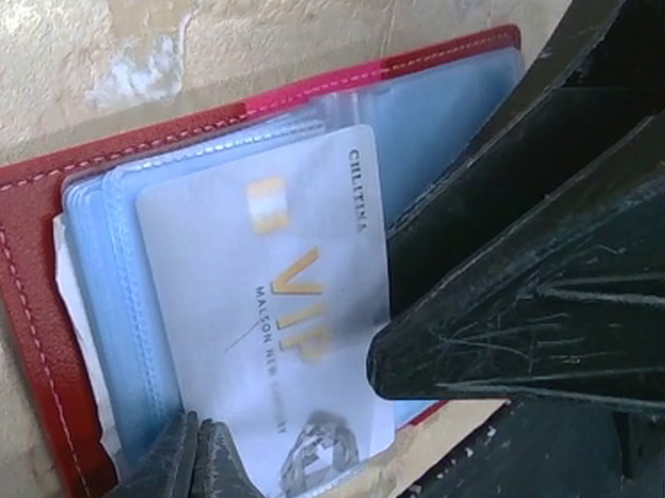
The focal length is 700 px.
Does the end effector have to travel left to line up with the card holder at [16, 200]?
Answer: yes
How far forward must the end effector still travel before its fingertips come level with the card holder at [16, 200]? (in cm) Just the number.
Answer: 1.7
